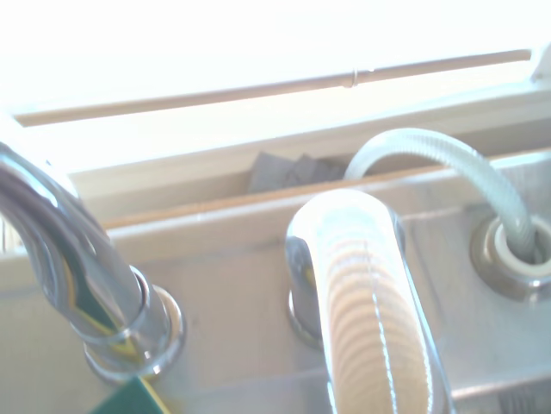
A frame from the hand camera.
> Which is closest to the camera between the spot at (483, 349) and the spot at (214, 133)?
The spot at (483, 349).
> Which of these is closer to the viewer: the spot at (398, 101) or the spot at (2, 246)?
The spot at (2, 246).
> Of the spot at (534, 96) and the spot at (214, 337), which lies nearer to the camera?
The spot at (214, 337).
> Estimate the camera's range to the spot at (434, 318).
Approximately 261 millimetres.
